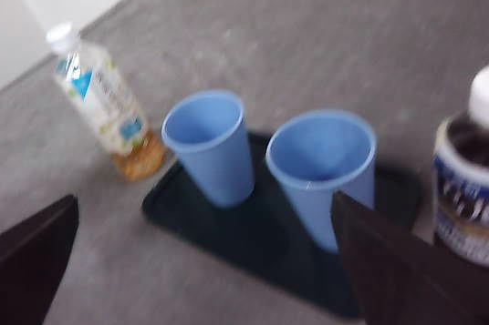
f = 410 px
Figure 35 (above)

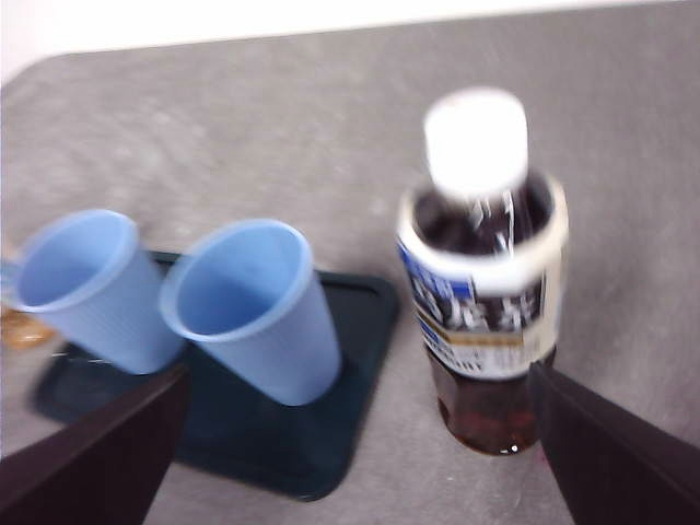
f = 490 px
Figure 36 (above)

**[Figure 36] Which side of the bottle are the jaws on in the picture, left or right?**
left

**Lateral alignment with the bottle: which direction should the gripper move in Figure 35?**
left

